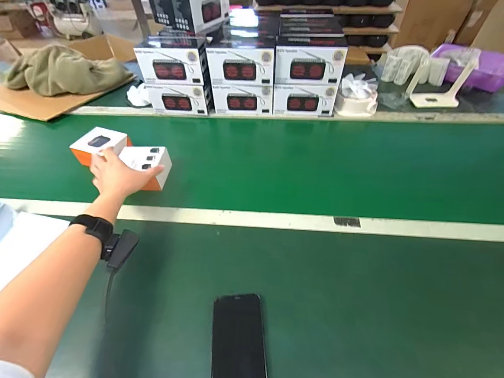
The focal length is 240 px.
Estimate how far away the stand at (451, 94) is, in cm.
79.9
